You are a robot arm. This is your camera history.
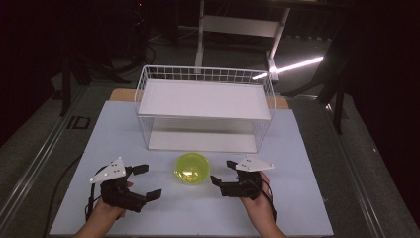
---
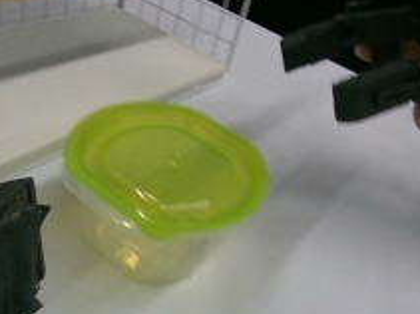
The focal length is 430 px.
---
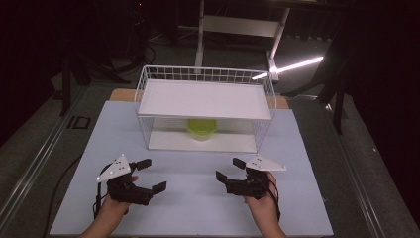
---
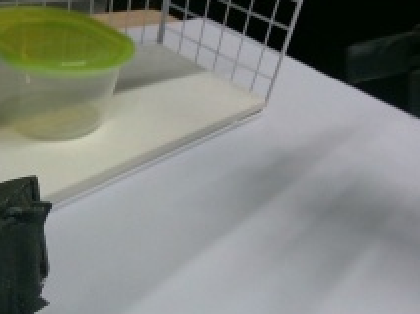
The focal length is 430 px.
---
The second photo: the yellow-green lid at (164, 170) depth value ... 222 mm
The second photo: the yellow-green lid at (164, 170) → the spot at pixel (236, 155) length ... 44 mm
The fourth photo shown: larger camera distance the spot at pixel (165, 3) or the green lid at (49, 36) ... The spot at pixel (165, 3)
